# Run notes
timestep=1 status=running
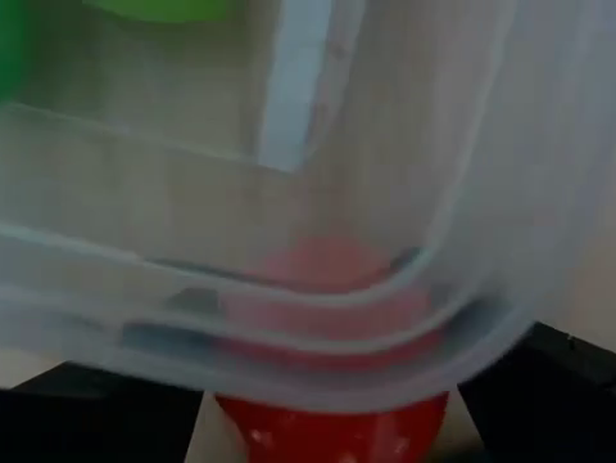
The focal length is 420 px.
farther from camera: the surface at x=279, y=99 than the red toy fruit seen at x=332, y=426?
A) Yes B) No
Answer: A
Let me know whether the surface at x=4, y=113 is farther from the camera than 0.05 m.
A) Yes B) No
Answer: A
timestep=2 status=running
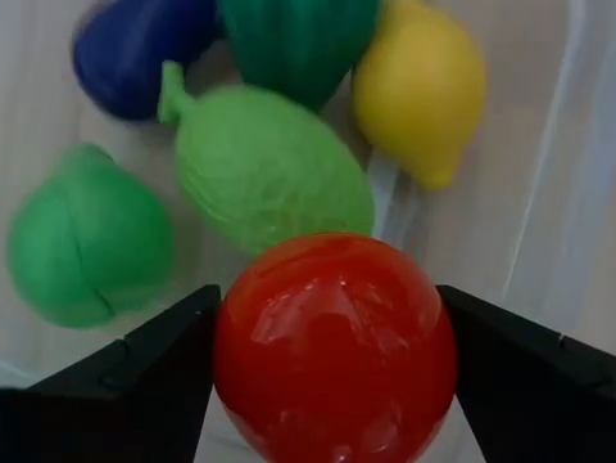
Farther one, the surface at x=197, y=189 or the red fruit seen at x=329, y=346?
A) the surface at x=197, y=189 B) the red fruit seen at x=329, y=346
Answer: A
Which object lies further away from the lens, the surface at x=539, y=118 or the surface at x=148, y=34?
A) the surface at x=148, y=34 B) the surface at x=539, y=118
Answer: B
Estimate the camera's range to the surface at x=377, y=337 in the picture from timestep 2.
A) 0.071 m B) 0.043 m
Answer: A
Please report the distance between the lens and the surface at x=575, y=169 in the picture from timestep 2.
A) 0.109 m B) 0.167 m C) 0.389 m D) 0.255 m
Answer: B
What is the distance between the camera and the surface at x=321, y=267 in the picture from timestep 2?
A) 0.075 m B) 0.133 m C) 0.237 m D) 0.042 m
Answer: A
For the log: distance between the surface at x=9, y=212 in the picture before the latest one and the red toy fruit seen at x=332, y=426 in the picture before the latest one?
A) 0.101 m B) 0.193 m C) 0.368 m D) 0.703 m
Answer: A
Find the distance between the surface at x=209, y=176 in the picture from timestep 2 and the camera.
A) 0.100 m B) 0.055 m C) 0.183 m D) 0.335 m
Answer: A
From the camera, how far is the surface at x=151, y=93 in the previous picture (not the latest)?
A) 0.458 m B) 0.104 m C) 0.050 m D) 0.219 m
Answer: B
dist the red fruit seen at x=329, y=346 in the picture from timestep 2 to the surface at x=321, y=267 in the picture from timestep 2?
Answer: 0.014 m
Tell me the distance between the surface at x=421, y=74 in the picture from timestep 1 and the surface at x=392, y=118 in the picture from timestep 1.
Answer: 0.013 m
